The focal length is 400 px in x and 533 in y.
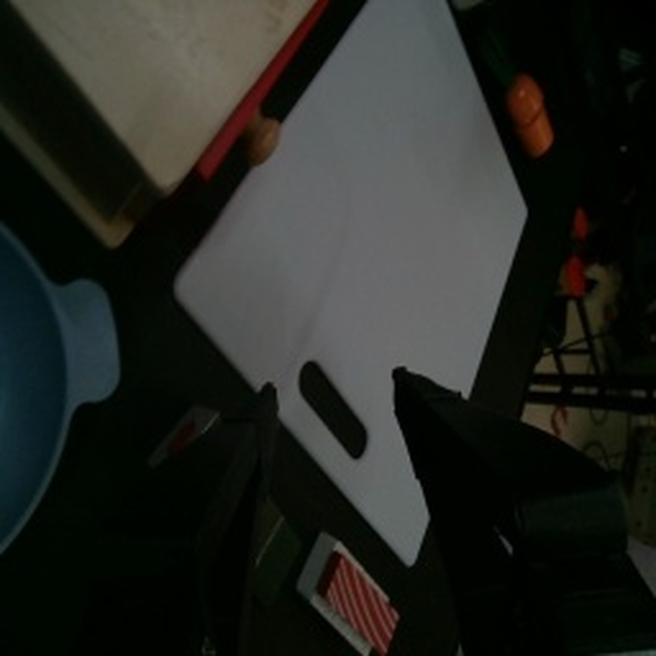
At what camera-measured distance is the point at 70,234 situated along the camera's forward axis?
22.1cm

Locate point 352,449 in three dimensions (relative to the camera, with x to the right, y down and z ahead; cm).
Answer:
(2.0, 7.6, 34.2)

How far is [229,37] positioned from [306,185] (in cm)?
14.5

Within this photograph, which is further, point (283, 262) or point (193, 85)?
point (283, 262)

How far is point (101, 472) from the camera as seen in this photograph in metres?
0.231

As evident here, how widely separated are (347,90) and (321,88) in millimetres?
27

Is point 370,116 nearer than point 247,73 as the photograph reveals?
No

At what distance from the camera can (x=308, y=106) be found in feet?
1.034

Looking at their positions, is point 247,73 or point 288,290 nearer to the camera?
point 247,73

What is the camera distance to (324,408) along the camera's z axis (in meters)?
0.324

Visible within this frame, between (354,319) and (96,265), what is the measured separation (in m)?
0.194

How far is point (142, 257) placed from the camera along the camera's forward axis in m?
0.243

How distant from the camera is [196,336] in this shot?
0.864ft

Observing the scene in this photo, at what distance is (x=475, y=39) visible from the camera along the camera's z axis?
467mm

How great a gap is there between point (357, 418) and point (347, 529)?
70 millimetres

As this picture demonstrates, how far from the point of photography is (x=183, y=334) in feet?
0.847

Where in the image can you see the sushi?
[352,595]

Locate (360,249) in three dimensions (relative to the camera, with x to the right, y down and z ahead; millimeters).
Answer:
(26, -52, 346)
